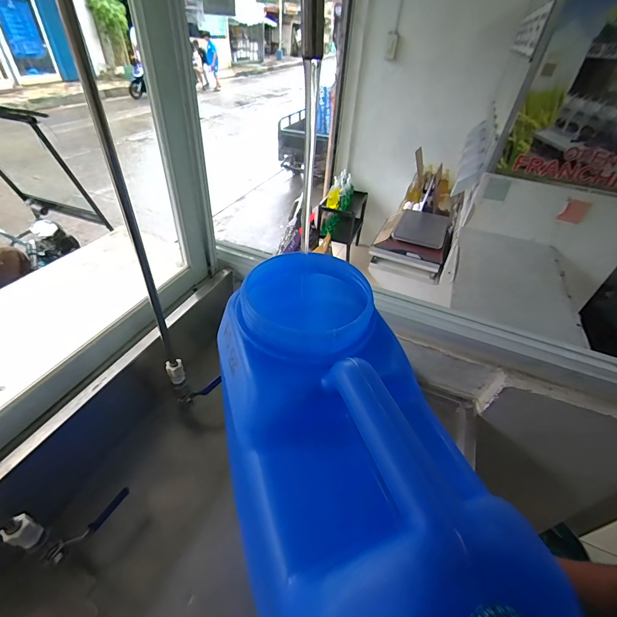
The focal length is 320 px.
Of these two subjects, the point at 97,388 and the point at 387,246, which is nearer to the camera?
the point at 97,388

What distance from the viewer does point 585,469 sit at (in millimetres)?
635

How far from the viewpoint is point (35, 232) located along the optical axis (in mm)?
1838

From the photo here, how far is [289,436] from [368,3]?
2221mm

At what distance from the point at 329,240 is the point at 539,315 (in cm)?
128.7

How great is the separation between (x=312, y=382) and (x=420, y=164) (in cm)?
194.8

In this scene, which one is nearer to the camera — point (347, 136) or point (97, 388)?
point (97, 388)

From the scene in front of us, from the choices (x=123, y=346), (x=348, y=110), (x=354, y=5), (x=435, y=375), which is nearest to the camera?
(x=123, y=346)

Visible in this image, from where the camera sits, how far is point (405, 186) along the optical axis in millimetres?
2149

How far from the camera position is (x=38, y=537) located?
40.3 cm

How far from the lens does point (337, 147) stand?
217.6 cm

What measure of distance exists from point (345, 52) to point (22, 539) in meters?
2.33

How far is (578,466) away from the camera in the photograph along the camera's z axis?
63.7 cm

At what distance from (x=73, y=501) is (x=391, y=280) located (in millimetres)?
1313

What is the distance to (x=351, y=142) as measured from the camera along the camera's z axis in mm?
2116

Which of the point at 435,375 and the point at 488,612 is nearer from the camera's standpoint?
the point at 488,612

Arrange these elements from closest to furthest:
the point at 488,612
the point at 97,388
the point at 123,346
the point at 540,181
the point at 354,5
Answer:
the point at 488,612 → the point at 97,388 → the point at 123,346 → the point at 540,181 → the point at 354,5

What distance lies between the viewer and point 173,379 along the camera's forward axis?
57.2cm

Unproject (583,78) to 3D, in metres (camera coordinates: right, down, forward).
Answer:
(0.719, -0.602, 0.850)

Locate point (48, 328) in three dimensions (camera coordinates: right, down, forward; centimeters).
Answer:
(-51.1, 3.9, 63.9)

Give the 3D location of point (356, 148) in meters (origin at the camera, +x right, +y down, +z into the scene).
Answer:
(0.314, -1.051, 2.136)

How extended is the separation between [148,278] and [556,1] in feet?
4.00

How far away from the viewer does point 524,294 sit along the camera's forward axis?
0.88 meters
